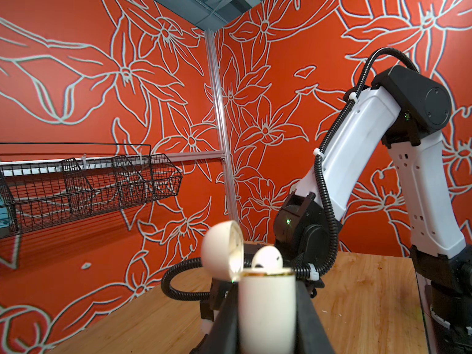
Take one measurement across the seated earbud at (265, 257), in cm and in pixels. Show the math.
Real span: about 1.2 cm
Edge pixels: (253, 257), (282, 257)
Span in pixels = 282 - 253 = 29 px
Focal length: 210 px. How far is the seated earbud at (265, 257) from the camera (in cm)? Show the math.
Depth = focal length * real span / span in pixels = 210 * 1.2 / 29 = 8.7 cm
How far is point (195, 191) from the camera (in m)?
0.876
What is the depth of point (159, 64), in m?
0.763
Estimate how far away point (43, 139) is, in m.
0.496
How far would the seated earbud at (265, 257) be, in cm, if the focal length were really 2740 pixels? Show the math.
Depth = focal length * real span / span in pixels = 2740 * 1.2 / 29 = 113.4 cm
